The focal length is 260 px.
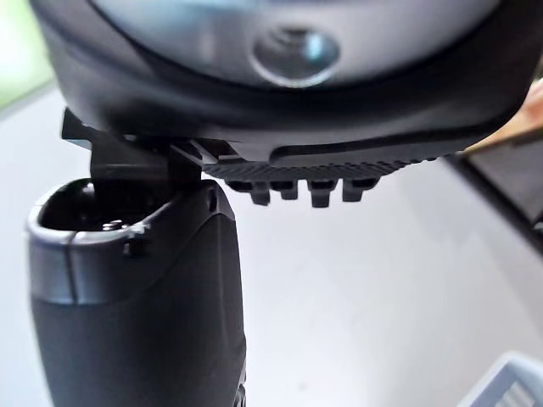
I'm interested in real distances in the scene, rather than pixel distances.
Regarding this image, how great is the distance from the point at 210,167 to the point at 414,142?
0.181ft

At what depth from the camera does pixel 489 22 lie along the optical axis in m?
0.042

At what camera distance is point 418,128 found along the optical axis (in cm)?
5.8

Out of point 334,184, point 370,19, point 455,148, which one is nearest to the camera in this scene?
point 370,19

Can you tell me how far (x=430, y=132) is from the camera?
60 millimetres

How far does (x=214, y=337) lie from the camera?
7.2cm

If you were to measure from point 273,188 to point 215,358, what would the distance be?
0.202 feet

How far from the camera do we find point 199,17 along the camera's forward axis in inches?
1.62

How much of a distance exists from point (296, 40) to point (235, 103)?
0.016 m

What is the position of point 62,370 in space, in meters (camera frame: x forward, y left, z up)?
(0.052, 0.045, -0.034)

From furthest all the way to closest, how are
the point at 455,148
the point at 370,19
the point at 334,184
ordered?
the point at 334,184 > the point at 455,148 > the point at 370,19

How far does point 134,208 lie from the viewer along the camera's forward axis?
0.213 feet

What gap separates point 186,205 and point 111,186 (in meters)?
0.018

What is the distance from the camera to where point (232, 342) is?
0.261 ft

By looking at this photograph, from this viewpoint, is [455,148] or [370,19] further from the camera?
[455,148]

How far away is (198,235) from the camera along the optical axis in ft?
0.220

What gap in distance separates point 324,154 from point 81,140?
0.061 m

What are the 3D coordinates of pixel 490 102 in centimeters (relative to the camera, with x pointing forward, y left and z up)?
(5.3, -4.5, 2.2)

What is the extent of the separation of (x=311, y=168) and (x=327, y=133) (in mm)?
23

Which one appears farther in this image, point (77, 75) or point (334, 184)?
point (334, 184)

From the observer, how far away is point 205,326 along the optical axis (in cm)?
6.9

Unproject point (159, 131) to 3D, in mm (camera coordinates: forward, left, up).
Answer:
(57, 26, 17)

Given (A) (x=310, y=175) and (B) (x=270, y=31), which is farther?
(A) (x=310, y=175)
